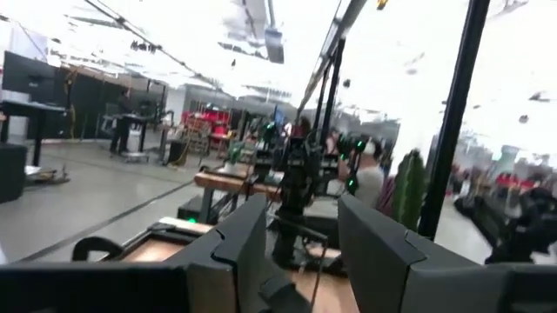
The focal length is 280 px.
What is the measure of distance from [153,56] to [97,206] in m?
3.524

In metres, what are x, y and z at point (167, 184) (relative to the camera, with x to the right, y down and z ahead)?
(-1.954, 0.447, 4.881)

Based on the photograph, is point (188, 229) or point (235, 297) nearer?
point (235, 297)

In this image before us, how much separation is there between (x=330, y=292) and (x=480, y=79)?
4.635 meters

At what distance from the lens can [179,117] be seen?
589.5 cm

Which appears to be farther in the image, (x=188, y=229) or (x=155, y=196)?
(x=155, y=196)

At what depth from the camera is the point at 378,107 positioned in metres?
4.806

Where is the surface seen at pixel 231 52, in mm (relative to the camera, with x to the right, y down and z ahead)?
(-976, -2151, 5687)

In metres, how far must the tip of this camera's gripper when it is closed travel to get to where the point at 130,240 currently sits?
0.742

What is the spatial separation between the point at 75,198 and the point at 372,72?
4678mm

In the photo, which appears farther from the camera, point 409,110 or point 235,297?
point 409,110

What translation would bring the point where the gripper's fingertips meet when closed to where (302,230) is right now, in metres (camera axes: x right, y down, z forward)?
(0.048, 0.170, 0.632)

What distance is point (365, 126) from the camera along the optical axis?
4.817 meters

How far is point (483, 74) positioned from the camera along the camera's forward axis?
4.009 m

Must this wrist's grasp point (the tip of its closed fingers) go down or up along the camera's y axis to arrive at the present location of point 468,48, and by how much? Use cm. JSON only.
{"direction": "up", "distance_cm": 29.7}

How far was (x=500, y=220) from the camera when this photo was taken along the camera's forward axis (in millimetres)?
820

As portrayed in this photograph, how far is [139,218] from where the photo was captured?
128.00 inches

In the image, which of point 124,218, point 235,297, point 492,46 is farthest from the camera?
point 492,46

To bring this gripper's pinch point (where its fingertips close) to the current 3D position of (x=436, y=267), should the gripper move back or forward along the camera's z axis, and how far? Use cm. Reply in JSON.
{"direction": "back", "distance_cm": 5.4}

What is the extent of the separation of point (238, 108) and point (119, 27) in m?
2.672

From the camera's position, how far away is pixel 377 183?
2129 mm

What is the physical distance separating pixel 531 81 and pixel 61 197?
622.5 centimetres

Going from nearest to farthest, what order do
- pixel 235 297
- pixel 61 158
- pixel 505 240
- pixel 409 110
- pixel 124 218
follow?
1. pixel 235 297
2. pixel 505 240
3. pixel 124 218
4. pixel 409 110
5. pixel 61 158

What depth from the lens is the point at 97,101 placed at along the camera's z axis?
211.16 inches

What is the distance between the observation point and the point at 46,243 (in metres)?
2.352

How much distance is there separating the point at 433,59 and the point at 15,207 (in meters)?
5.573

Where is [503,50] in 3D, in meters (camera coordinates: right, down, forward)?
(2.961, -1.436, 3.700)
